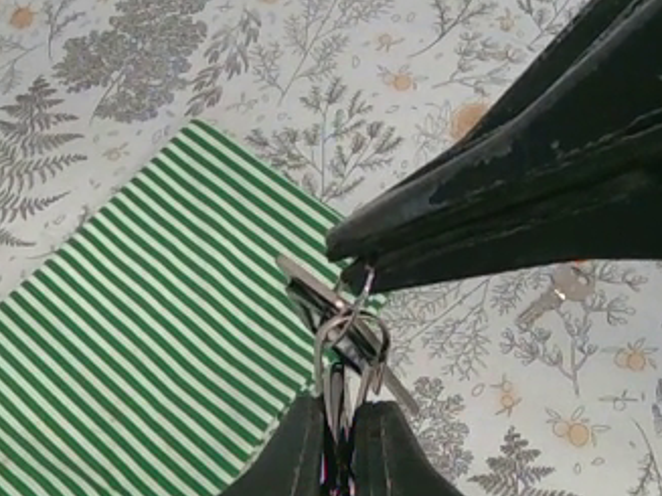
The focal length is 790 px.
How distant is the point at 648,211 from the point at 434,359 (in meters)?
0.374

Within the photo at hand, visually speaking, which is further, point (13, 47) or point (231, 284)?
point (13, 47)

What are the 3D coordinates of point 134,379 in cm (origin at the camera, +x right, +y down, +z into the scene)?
(-11.4, 7.7, 45.8)

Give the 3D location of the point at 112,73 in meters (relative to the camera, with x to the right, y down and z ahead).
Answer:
(-0.159, -0.126, 0.592)

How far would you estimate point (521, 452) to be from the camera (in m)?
0.428

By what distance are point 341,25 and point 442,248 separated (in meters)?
0.512

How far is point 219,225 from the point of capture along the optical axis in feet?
1.660

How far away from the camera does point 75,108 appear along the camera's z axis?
57.9 cm

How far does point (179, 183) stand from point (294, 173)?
76 mm

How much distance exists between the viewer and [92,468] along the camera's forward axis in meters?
0.430

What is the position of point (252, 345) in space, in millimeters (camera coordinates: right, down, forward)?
(-46, 58, 462)

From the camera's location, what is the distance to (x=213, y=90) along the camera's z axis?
577mm

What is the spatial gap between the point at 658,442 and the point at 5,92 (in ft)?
1.655

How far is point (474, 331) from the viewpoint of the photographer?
1.531 ft

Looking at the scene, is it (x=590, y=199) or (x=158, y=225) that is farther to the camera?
(x=158, y=225)

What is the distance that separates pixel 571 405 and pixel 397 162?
0.196 m

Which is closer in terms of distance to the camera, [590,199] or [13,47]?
[590,199]

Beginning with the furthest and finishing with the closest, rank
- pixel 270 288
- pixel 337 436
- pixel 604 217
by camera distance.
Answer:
pixel 270 288, pixel 337 436, pixel 604 217

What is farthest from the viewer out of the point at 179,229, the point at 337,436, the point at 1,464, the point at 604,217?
the point at 179,229

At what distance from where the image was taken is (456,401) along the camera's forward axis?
445 millimetres

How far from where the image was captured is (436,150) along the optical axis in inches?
21.03

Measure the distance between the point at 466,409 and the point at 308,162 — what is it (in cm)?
19.9

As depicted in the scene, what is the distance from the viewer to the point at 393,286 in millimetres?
122
